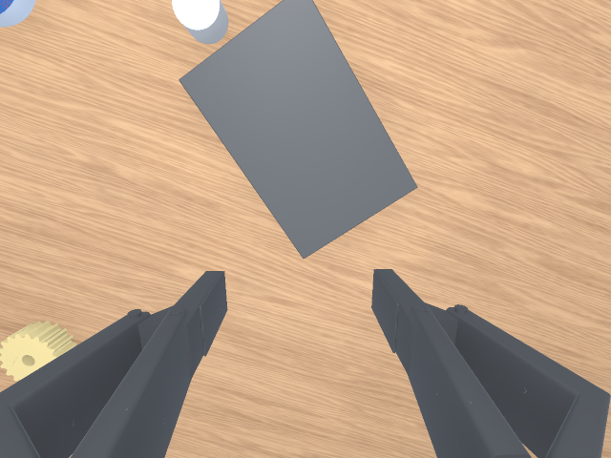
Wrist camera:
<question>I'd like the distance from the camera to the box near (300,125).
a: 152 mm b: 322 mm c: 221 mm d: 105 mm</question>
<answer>c</answer>
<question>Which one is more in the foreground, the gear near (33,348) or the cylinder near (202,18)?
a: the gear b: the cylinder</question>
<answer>b</answer>
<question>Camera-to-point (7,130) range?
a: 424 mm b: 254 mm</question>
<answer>b</answer>
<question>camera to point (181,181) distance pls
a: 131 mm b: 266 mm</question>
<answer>b</answer>
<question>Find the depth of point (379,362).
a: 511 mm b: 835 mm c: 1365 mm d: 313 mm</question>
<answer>d</answer>
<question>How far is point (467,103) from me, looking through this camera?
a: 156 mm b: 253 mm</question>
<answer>b</answer>
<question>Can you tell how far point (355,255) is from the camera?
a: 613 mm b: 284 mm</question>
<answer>b</answer>
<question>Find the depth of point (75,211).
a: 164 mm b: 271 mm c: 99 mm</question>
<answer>b</answer>
